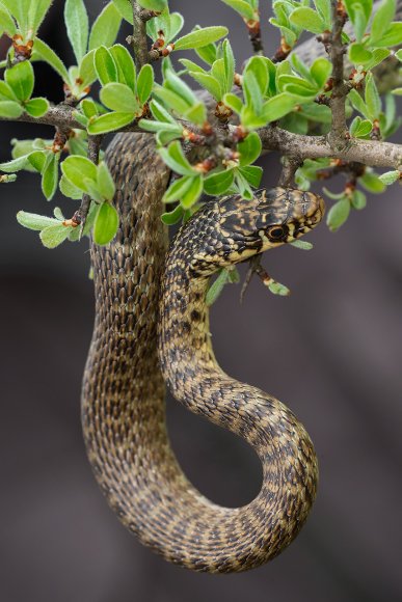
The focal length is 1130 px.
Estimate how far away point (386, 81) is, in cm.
44.5
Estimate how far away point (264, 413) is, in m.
0.355
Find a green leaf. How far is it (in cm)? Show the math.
Pixel: (229, 65)
Edge pixels: (228, 39), (229, 91)
Size in the image = sqrt((229 - 228)^2 + (91 - 39)^2) = 52 px
True size ≈ 1.3 cm
Distance = focal length * true size / size in the image = 1130 * 1.3 / 52 = 28.2 cm
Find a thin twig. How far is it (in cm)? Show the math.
Pixel: (85, 196)
Edge pixels: (80, 237), (96, 136)
Size in the image = sqrt((96 - 80)^2 + (237 - 136)^2) = 102 px
True size ≈ 2.8 cm
Distance = focal length * true size / size in the image = 1130 * 2.8 / 102 = 31.0 cm
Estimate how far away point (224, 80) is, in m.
0.298
